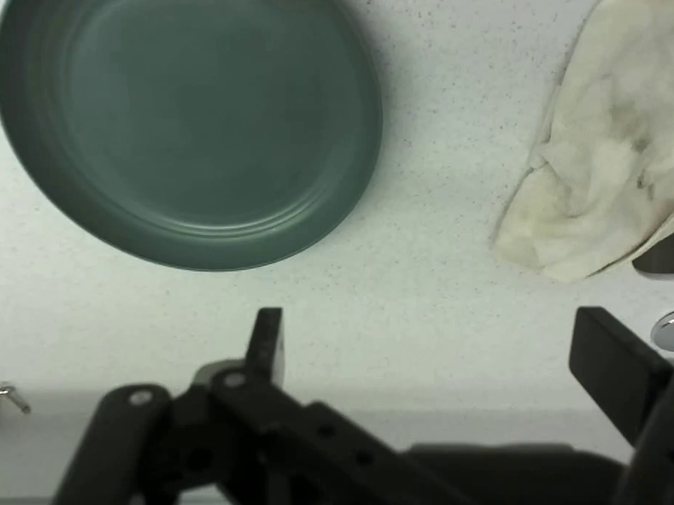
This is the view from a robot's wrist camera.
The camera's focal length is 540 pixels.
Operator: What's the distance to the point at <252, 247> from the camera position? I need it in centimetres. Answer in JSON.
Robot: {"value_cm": 44.0}
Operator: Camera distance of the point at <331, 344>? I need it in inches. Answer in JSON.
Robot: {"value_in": 21.8}
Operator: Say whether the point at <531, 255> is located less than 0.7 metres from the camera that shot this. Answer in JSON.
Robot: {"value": true}
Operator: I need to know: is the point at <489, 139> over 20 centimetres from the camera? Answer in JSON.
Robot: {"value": true}
